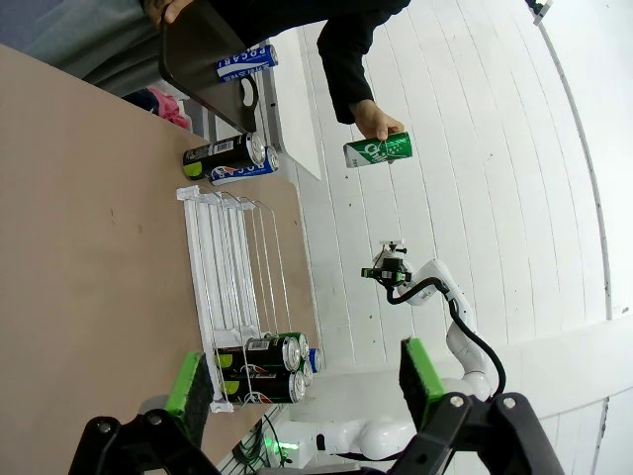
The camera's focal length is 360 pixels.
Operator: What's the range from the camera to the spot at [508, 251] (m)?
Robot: 1.916
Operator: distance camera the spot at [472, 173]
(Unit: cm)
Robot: 198.6
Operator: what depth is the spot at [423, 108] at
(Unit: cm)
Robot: 207.3
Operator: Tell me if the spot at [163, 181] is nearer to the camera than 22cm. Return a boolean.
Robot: False
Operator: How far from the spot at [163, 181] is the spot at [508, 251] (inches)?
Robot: 77.6
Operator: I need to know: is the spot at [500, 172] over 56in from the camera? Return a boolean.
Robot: True
